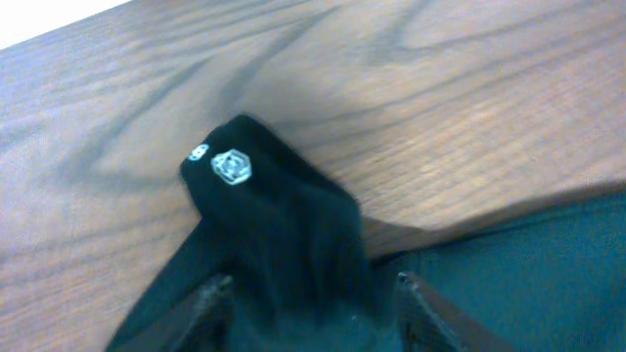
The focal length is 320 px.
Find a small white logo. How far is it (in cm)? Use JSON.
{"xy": [231, 165], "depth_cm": 16.9}
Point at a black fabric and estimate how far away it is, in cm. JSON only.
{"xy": [275, 236], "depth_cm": 15.7}
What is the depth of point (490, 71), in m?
0.194
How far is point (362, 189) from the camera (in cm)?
17.9
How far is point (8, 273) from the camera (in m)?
0.172
